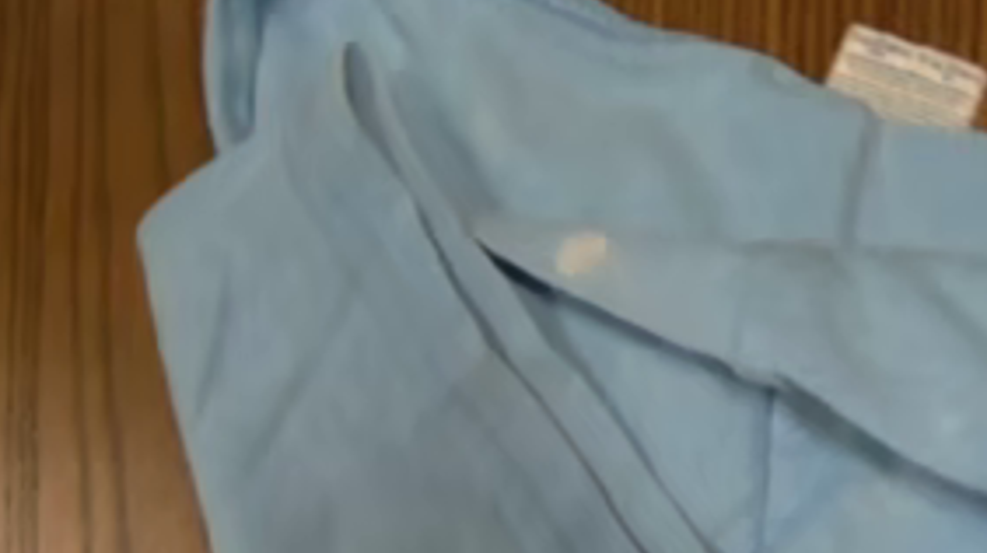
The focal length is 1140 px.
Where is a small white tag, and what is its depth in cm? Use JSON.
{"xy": [908, 82], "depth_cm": 21.0}
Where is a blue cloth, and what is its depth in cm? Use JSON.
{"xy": [778, 456], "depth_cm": 17.9}
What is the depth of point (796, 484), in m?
0.180
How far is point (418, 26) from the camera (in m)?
0.196
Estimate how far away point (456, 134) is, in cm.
19.2
